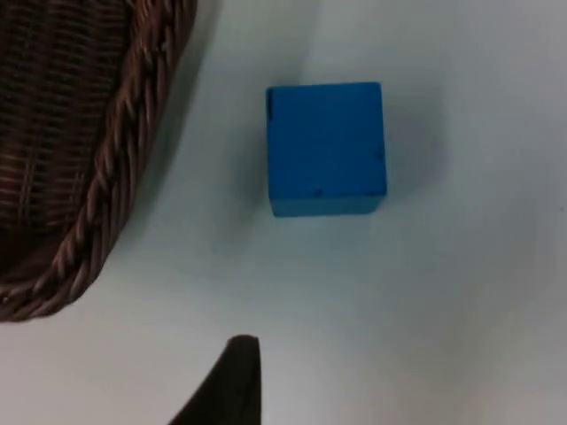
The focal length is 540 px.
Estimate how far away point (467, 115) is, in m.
0.280
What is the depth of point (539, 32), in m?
0.286
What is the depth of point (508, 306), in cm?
26.3
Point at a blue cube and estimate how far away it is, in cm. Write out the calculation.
Position in the image: (325, 128)
Endpoints: (323, 85), (328, 214)
Apparent size = √((328 − 323)² + (214 − 85)²) = 129 px
Physical size ≈ 6.0 cm
Distance from the camera = focal length × physical size ÷ apparent size = 540 × 6.0 ÷ 129 = 25.1 cm
